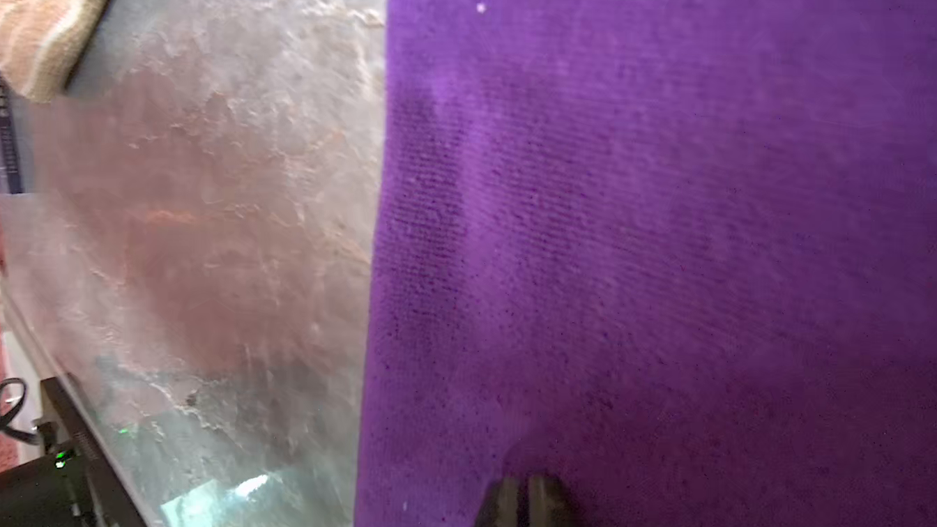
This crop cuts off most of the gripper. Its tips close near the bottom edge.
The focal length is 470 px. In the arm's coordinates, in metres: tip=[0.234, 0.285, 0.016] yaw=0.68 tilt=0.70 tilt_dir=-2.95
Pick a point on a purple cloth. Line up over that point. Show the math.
Purple cloth: at (783, 270)
Where the gripper would land: (521, 508)
Offset right in the image ≈ 0.042 m
Offset up in the image ≈ 0.050 m
Image right, in the arm's axes = (cos(yaw), sin(yaw)) = (cos(0.68), sin(0.68)) = (0.778, 0.629)
Image up, in the arm's axes = (-sin(yaw), cos(yaw)) = (-0.629, 0.778)
Move = offset right · image right + offset up · image up = 0.042 · (0.778, 0.629) + 0.050 · (-0.629, 0.778) = (0.001, 0.065) m
Target = tip + move = (0.234, 0.285) + (0.001, 0.065) = (0.235, 0.350) m
Length of the move = √(0.001² + 0.065²) = 0.065 m
Lined up already (within 0.02 m)? 0.065 ≥ 0.02, so no
